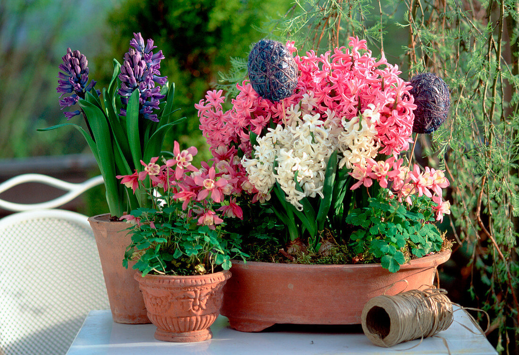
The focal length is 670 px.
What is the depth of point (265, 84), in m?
1.000
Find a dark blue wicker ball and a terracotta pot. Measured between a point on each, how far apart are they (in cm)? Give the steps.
Dark blue wicker ball: at (272, 70), depth ≈ 99.1 cm
Terracotta pot: at (314, 291), depth ≈ 103.7 cm
Offset across the image ≈ 34.0 cm
Depth offset = 103.7 - 99.1 = 4.6 cm
Straight-line distance = sqrt(offset across the image^2 + depth offset^2) = sqrt(34.0^2 + 4.6^2) = 34.3 cm
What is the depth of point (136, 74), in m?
1.086
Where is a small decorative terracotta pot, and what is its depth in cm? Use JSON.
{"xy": [183, 304], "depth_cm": 100.3}
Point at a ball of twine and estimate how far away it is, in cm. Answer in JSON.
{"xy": [405, 317], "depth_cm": 97.5}
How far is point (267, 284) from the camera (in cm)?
105.0
